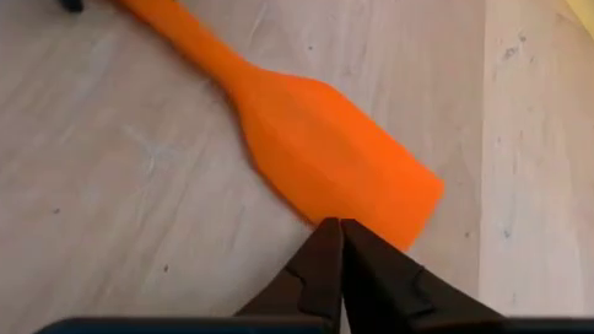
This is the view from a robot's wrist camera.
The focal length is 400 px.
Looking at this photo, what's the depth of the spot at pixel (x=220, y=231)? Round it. 9 cm
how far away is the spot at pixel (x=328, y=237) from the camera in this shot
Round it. 9 cm
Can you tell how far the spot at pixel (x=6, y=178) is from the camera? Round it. 7 cm
